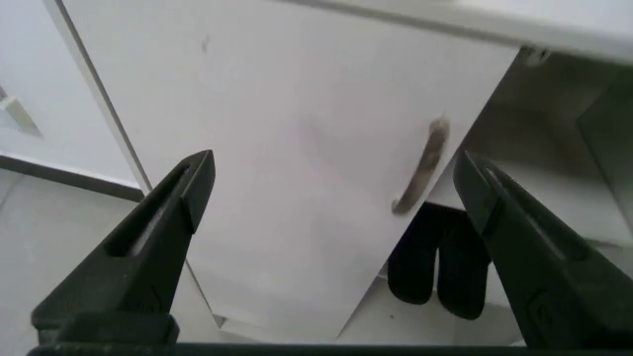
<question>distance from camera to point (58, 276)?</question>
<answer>67.5 centimetres</answer>
